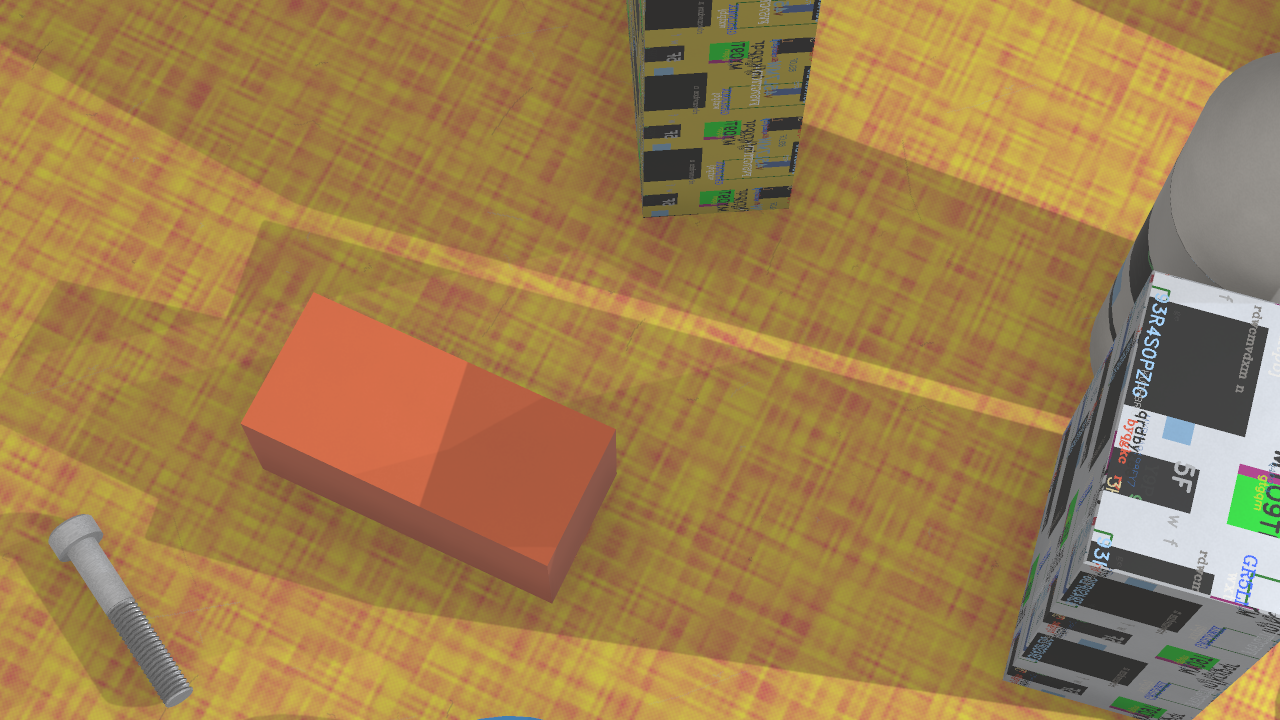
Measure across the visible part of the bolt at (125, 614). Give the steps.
Actual size ≈ 8.1 cm
Endpoints: (64, 521), (183, 700)
Size in the image = sqrt((183 - 64)^2 + (700 - 521)^2) = 215 px
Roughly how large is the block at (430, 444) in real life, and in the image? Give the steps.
Actual size ≈ 13.0 cm
Endpoints: (270, 370), (592, 520)
Size in the image = sqrt((592 - 270)^2 + (520 - 370)^2) = 355 px
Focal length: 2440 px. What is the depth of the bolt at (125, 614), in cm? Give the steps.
Depth = focal length * actual size / size in the image = 2440 * 8.1 / 215 = 91.9 cm
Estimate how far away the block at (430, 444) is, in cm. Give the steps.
Depth = focal length * actual size / size in the image = 2440 * 13.0 / 355 = 89.4 cm
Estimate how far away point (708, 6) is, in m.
0.797
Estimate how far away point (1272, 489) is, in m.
0.747
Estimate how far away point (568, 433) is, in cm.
87.4
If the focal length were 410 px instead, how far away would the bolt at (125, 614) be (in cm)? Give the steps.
Depth = focal length * actual size / size in the image = 410 * 8.1 / 215 = 15.4 cm
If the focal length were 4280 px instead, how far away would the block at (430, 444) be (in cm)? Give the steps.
Depth = focal length * actual size / size in the image = 4280 * 13.0 / 355 = 156.7 cm
